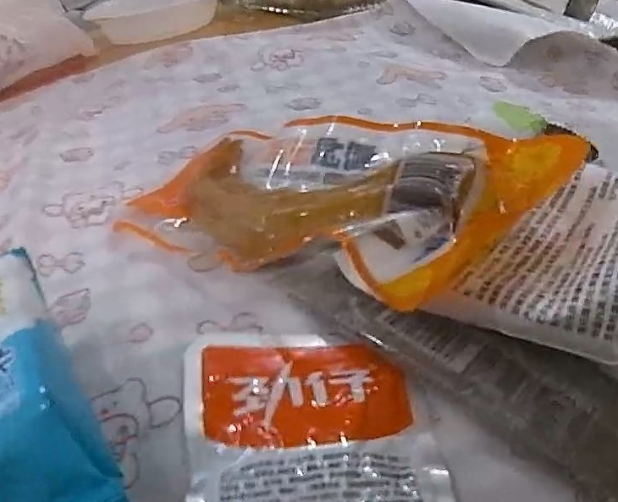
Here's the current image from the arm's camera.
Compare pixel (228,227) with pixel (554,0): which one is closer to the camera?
pixel (228,227)
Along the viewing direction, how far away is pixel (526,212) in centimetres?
14.4
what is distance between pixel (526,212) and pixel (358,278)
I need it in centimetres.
5.4
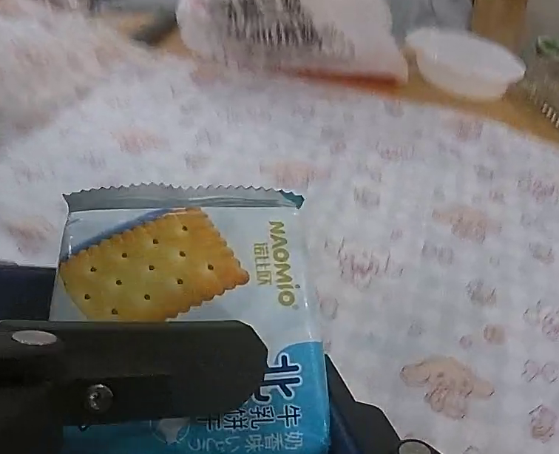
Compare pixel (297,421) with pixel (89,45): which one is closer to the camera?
pixel (297,421)
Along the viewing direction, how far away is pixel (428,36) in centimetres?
49.0
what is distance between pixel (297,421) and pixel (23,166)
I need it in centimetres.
33.8
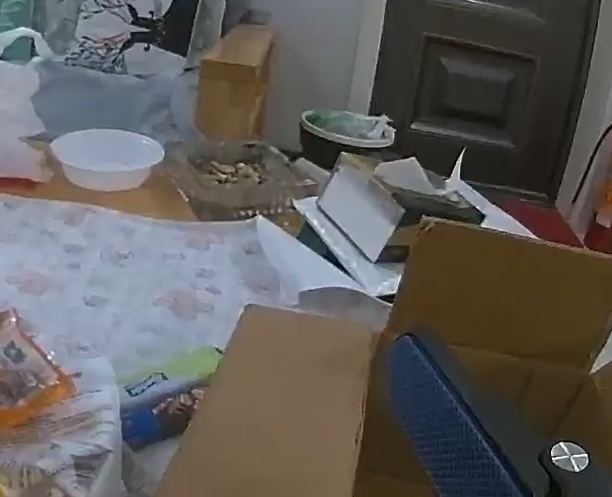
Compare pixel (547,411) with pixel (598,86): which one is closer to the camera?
pixel (547,411)
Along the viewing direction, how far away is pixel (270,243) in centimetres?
55.1
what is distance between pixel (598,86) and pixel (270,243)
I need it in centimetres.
193.3
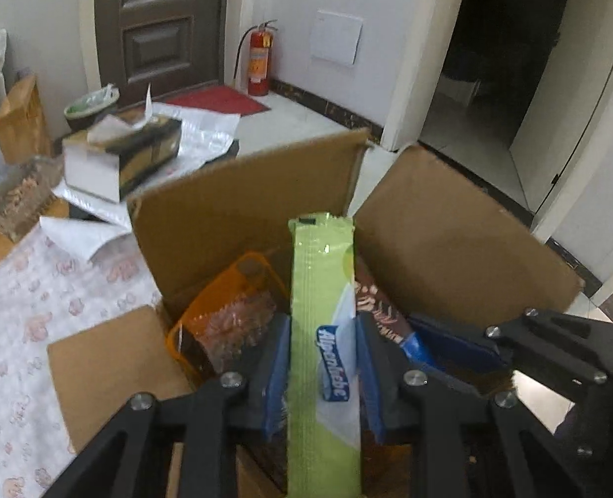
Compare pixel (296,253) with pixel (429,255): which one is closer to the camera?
pixel (296,253)
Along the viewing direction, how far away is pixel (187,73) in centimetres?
170.3
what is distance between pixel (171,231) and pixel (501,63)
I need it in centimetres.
286.9
